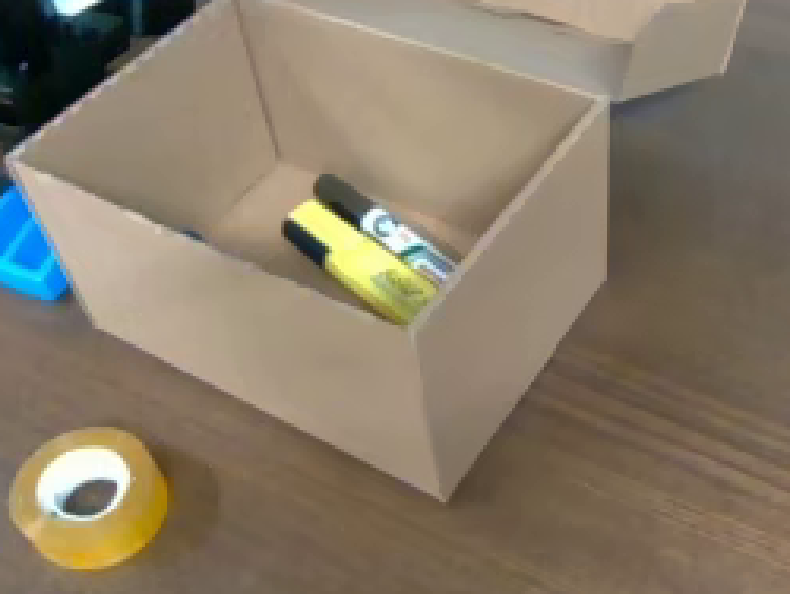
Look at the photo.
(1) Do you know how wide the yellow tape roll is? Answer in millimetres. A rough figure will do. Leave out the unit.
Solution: 53
